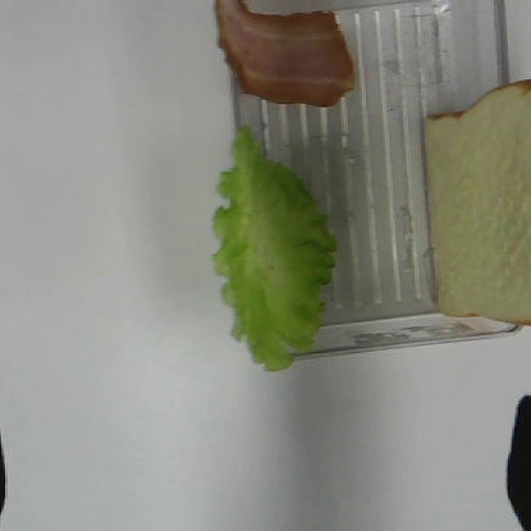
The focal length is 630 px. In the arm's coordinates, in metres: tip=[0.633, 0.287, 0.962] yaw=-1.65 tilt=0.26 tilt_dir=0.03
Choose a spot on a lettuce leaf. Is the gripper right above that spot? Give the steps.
Lettuce leaf: at (274, 259)
Spot straight below the gripper: (258, 311)
Offset right in the picture ≈ 0.007 m
Offset up in the picture ≈ 0.021 m
Picture right, in the arm's axes = (cos(yaw), sin(yaw)) = (cos(-1.65), sin(-1.65)) = (-0.079, -0.997)
Picture up, in the arm's axes = (-sin(yaw), cos(yaw)) = (0.997, -0.079)
Move = offset right * picture right + offset up * picture up = 0.007 * (-0.079, -0.997) + 0.021 * (0.997, -0.079) = (0.020, -0.009) m
Target = tip + move = (0.633, 0.287) + (0.020, -0.009) = (0.653, 0.278) m
Distance to move = sqrt(0.020^2 + (-0.009)^2) = 0.022 m
Lined up (within 0.02 m)? 0.022 >= 0.02, so no
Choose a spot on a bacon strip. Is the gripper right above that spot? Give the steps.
Bacon strip: at (288, 58)
Spot straight below the gripper: (258, 311)
Offset right in the picture ≈ 0.013 m
Offset up in the picture ≈ 0.127 m
Picture right, in the arm's axes = (cos(yaw), sin(yaw)) = (cos(-1.65), sin(-1.65)) = (-0.079, -0.997)
Picture up, in the arm's axes = (-sin(yaw), cos(yaw)) = (0.997, -0.079)
Move = offset right * picture right + offset up * picture up = 0.013 * (-0.079, -0.997) + 0.127 * (0.997, -0.079) = (0.126, -0.023) m
Target = tip + move = (0.633, 0.287) + (0.126, -0.023) = (0.759, 0.264) m
Distance to move = sqrt(0.126^2 + (-0.023)^2) = 0.128 m
Lined up (within 0.02 m)? 0.128 >= 0.02, so no
